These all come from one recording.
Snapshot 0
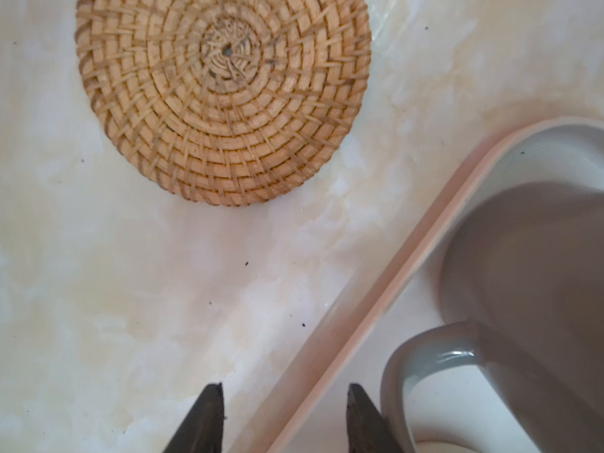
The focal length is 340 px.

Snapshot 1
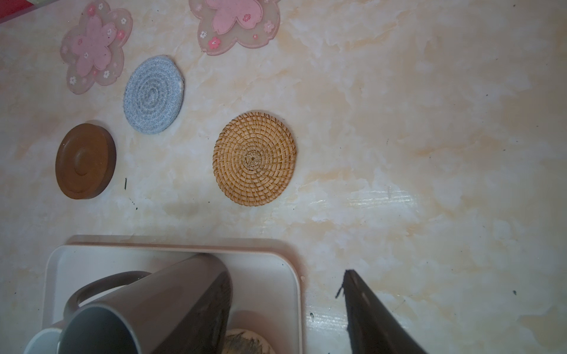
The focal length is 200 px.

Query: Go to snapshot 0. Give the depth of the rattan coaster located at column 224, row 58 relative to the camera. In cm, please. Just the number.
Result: 12.5
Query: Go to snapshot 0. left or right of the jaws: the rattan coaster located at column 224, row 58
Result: left
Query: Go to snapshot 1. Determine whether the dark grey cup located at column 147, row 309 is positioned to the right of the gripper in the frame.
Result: no
